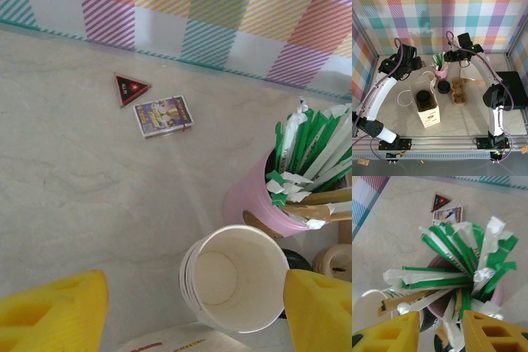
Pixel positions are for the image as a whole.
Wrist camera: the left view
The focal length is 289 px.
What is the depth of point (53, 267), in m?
0.380
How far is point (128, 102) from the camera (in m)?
0.484
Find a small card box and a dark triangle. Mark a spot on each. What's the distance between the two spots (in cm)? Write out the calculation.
Small card box: at (163, 117), depth ≈ 47.0 cm
Dark triangle: at (131, 89), depth ≈ 49.1 cm
Difference across the image ≈ 7.7 cm
Depth difference = 49.1 − 47.0 = 2.1 cm
Total distance = √(difference across the image² + depth difference²) = √(7.7² + 2.1²) = 8.0 cm
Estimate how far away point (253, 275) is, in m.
0.309
